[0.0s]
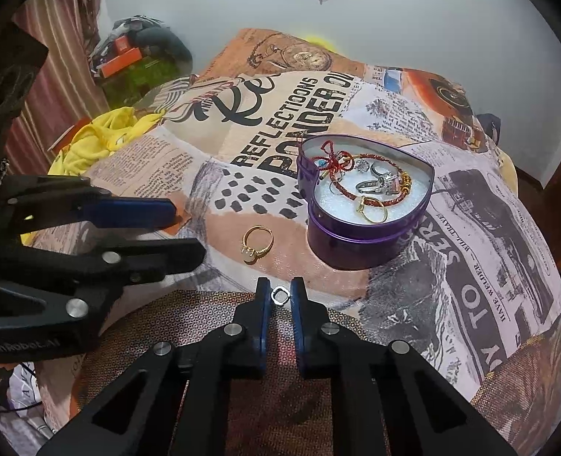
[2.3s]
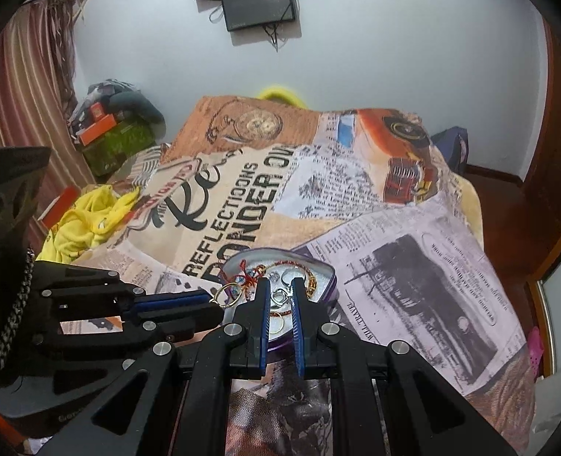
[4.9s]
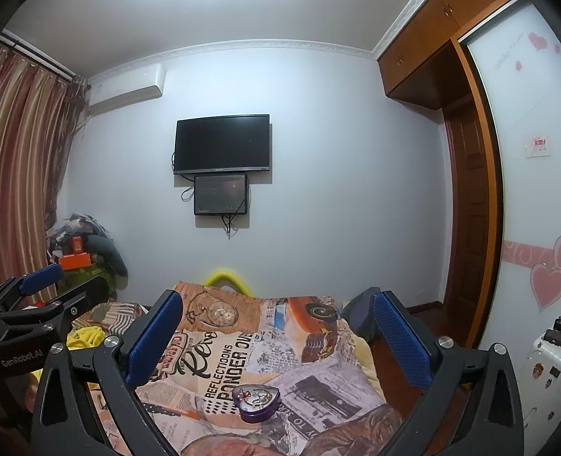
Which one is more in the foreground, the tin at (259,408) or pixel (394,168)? the tin at (259,408)
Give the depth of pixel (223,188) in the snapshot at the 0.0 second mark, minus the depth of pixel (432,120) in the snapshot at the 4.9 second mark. -154.4 centimeters
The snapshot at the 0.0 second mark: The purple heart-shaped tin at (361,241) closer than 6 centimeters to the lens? nope
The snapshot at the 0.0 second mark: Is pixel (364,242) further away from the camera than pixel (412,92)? nope
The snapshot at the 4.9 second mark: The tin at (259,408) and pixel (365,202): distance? around 165.5 centimeters
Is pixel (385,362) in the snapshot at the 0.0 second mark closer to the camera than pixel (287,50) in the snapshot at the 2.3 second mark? yep
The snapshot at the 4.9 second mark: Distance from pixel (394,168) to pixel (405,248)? around 70.5 centimeters
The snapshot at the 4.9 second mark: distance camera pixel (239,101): around 160.1 centimeters
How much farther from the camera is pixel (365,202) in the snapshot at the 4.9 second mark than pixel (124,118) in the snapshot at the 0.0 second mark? 124.5 centimeters
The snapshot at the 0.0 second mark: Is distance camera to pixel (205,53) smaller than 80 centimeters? nope
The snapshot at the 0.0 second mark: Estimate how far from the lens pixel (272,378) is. around 8.9 centimeters
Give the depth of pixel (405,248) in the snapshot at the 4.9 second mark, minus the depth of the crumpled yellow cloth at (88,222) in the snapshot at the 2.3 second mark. 131.6 centimeters
